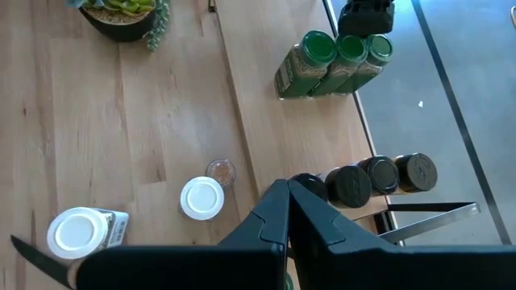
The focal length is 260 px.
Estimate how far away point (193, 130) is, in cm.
39.2
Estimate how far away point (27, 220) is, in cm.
31.0
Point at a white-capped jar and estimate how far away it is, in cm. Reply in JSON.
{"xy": [86, 229], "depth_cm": 23.5}
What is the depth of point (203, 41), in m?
0.433
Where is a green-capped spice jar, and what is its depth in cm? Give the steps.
Position in the image: (301, 71)
Edge pixels: (287, 56), (321, 77)
Apparent size = √((321 - 287)² + (77 - 56)²) = 40 px
True size ≈ 5.1 cm
Depth = focal length · true size / apparent size = 260 · 5.1 / 40 = 33.1 cm
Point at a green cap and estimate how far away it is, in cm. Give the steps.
Position in the image: (318, 51)
Edge pixels: (318, 31), (318, 68)
Apparent size = 68 - 31 = 37 px
True size ≈ 4.5 cm
Depth = focal length · true size / apparent size = 260 · 4.5 / 37 = 31.6 cm
